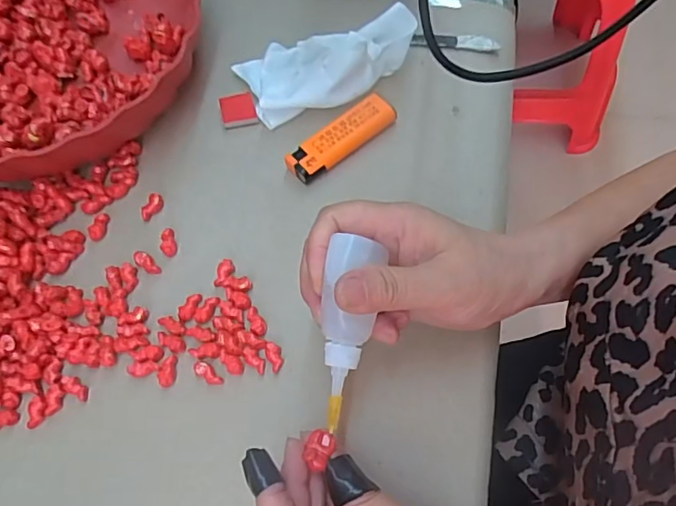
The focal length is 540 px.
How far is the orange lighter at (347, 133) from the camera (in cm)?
36.4
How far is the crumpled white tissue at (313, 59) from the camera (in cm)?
37.4
